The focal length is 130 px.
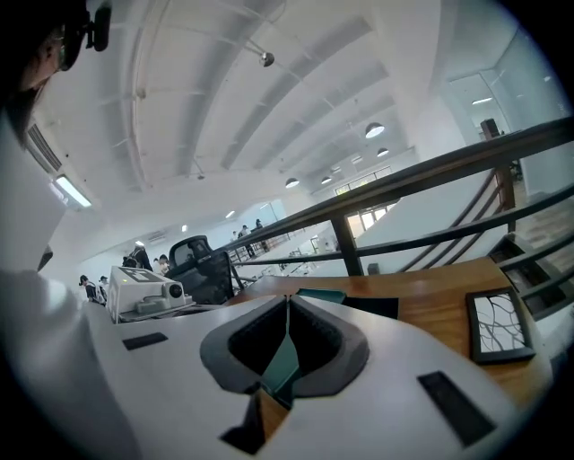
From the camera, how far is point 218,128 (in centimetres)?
256.4

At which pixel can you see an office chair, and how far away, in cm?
(202, 261), 74.9 cm

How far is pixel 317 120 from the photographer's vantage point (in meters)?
3.234

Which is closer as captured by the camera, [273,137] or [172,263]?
[172,263]

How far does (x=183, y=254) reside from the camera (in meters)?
0.701

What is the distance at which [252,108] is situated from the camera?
2463 mm

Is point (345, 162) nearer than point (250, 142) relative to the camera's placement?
No

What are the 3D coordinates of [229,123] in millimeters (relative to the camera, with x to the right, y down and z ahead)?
(-1401, -2524, 2600)

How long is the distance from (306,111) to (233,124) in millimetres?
1892

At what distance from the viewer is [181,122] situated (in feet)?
6.188

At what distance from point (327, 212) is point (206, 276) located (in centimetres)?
89.3

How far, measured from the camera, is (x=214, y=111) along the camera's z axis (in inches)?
81.23

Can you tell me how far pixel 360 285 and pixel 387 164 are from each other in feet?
19.232

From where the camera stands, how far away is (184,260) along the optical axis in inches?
27.08

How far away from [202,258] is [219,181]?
4170 mm

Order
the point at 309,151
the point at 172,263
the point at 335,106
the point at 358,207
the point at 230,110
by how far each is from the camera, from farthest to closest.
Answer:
1. the point at 309,151
2. the point at 335,106
3. the point at 230,110
4. the point at 172,263
5. the point at 358,207

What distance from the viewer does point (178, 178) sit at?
3.242 metres

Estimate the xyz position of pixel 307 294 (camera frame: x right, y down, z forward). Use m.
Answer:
(0.050, 0.170, 0.341)
